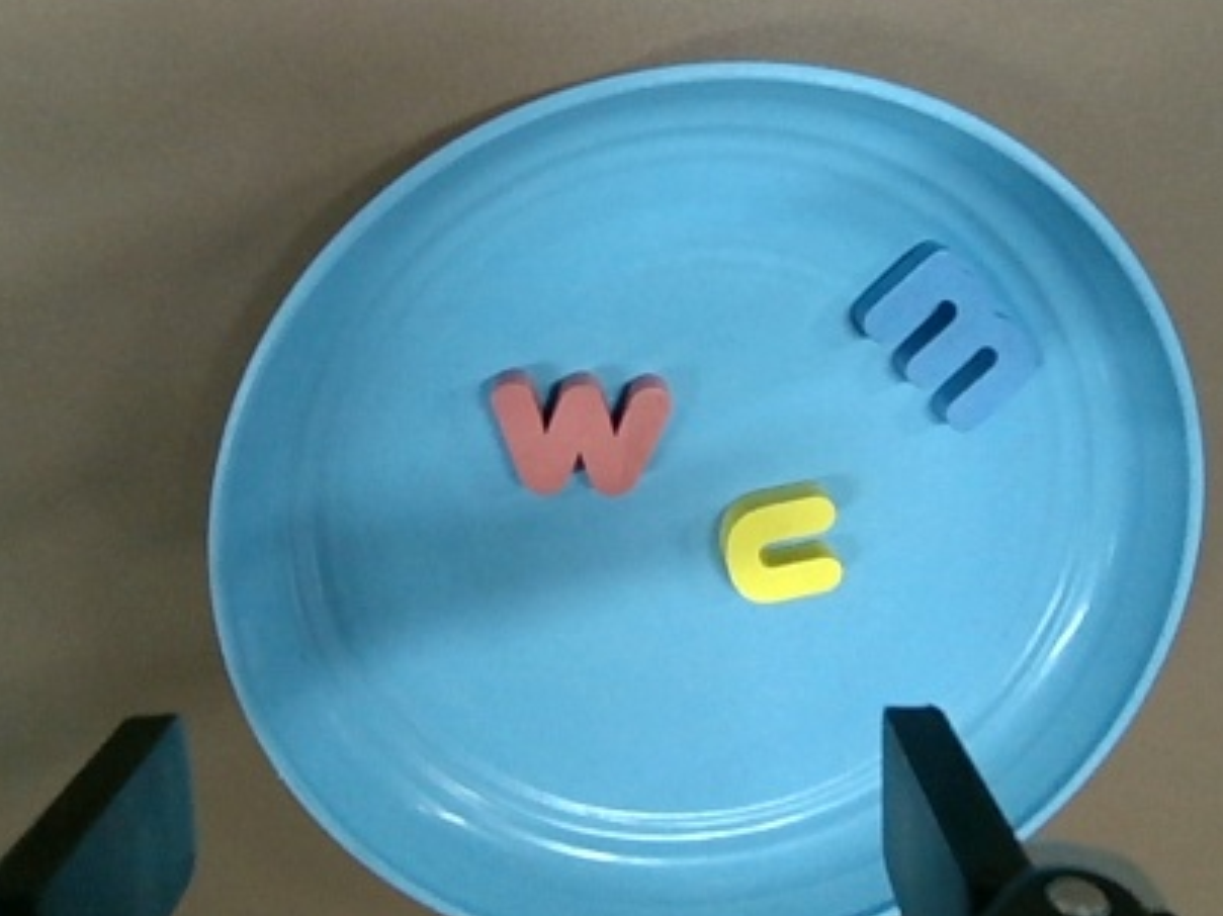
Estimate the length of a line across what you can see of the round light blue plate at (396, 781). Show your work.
Real size ≈ 19.3 cm
Edges: (281, 772), (1127, 248)
Size in the image = √((1127 - 281)² + (772 - 248)²) = 995 px
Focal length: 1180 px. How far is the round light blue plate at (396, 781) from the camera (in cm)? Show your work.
Depth = focal length × real size / size in the image = 1180 × 19.3 / 995 = 22.9 cm
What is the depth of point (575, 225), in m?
0.23
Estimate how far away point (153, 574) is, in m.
0.25
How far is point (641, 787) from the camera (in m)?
0.26
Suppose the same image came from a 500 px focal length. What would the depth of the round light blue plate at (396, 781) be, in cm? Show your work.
Depth = focal length × real size / size in the image = 500 × 19.3 / 995 = 9.7 cm
